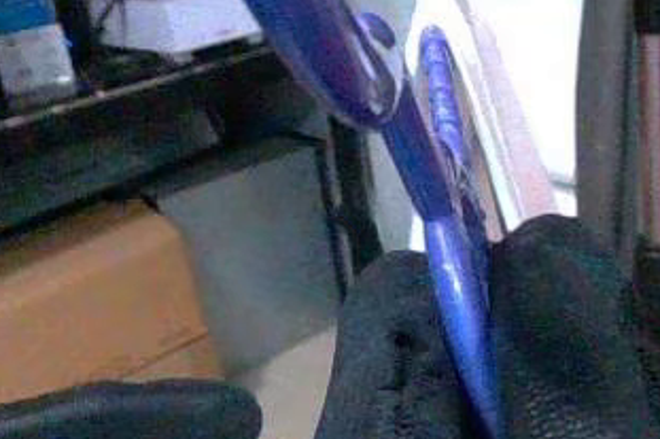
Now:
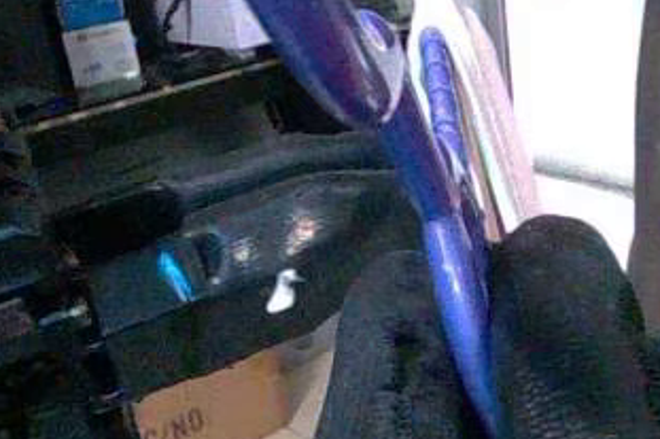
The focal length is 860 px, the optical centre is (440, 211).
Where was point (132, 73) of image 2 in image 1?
[65, 77]
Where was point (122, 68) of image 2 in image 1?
[54, 73]
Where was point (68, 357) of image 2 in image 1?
moved
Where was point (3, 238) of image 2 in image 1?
moved
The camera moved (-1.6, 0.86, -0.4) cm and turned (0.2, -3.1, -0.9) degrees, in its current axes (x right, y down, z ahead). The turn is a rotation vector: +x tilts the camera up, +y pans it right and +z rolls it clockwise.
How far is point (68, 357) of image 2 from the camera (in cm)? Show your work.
In image 1: it moved, so can't triangulate
Depth by eye ≈ 14.5 cm
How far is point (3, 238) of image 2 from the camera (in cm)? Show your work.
In image 1: it moved, so can't triangulate
Depth by eye ≈ 13.7 cm
